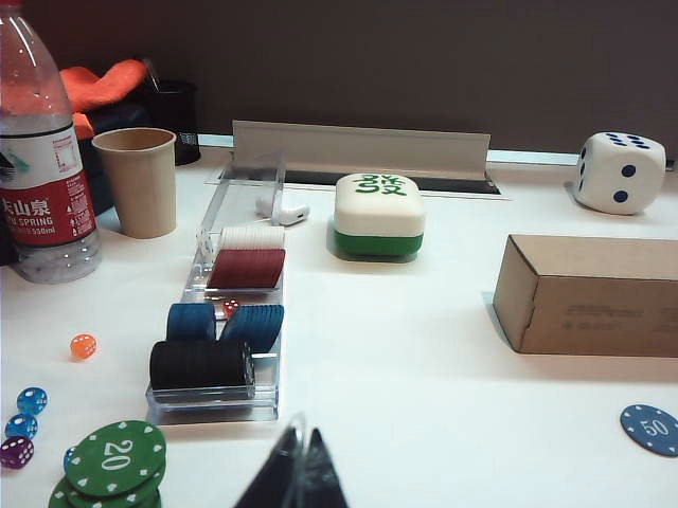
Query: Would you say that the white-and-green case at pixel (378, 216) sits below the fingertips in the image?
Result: no
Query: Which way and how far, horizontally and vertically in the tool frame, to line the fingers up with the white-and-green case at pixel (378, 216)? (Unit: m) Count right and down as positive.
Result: (0.034, 0.100)
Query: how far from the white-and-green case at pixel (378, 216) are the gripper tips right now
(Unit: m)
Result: 0.349
